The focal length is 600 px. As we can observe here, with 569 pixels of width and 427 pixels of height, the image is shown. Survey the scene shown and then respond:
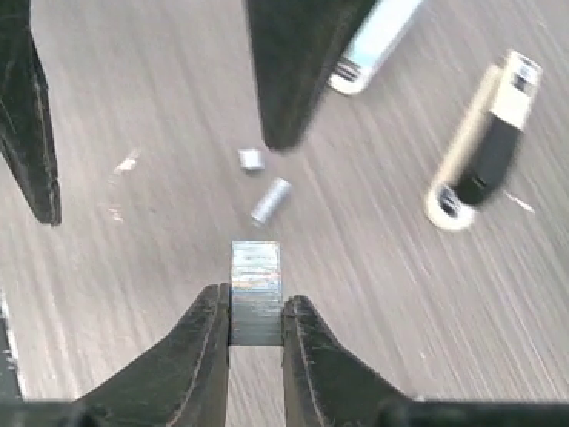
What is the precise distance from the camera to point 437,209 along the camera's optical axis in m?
0.440

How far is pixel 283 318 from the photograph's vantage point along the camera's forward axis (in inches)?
4.98

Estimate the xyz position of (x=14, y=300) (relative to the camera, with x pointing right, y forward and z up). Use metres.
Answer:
(-0.170, 0.370, -0.055)

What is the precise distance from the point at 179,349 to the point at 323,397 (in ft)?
0.102

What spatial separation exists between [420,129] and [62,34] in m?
0.278

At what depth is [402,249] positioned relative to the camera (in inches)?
16.92

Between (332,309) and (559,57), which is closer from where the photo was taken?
(332,309)

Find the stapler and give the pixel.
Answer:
(385, 19)

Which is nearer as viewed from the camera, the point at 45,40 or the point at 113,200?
the point at 113,200

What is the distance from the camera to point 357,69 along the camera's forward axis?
0.465m

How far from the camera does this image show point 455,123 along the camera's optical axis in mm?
476

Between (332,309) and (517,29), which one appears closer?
(332,309)

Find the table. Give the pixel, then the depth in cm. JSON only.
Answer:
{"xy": [134, 271], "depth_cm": 39.0}

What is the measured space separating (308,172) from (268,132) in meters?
0.220

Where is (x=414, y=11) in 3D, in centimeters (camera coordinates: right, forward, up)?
(10.8, 50.7, 16.8)

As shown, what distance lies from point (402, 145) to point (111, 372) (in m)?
0.264

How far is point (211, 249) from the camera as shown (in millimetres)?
405

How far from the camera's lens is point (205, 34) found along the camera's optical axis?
0.463 metres

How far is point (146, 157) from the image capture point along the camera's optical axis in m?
0.419
